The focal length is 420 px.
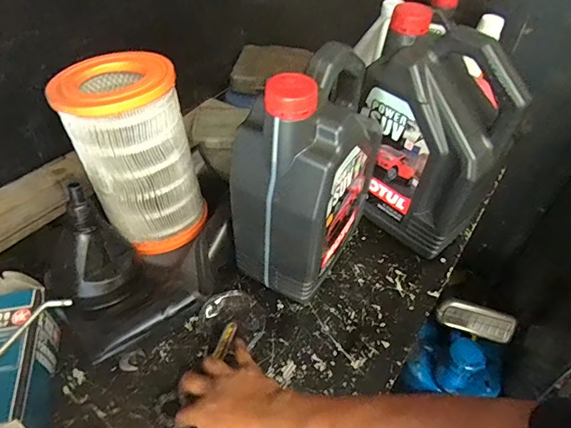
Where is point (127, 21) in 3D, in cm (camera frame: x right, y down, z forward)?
(-27.5, -33.6, 72.7)

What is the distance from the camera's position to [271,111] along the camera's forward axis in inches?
16.96

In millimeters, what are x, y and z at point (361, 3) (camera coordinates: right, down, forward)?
(164, -452, 896)

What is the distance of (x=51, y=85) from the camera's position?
0.529 metres

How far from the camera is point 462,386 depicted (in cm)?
113.5

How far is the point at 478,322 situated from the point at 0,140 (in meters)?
1.182

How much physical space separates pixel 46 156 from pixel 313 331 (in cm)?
52.9

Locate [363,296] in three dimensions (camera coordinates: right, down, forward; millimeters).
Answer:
(125, 132, 665)

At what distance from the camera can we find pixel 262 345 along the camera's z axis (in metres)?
0.601

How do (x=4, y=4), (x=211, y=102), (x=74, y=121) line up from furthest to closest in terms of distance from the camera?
(x=211, y=102), (x=4, y=4), (x=74, y=121)

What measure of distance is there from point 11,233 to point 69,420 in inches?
11.46

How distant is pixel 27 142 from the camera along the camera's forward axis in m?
0.672

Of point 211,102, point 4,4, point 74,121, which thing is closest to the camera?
point 74,121

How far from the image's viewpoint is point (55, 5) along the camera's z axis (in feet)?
2.055

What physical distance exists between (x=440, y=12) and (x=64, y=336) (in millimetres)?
888

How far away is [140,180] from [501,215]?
1.035 meters

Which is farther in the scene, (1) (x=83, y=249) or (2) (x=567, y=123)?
(2) (x=567, y=123)

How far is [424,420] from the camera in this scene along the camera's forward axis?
363 millimetres

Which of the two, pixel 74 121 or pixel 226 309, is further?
pixel 226 309

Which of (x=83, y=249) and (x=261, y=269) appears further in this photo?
(x=261, y=269)

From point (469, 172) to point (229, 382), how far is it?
410 millimetres

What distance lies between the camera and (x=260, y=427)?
41.2 centimetres

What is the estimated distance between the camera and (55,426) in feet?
1.698
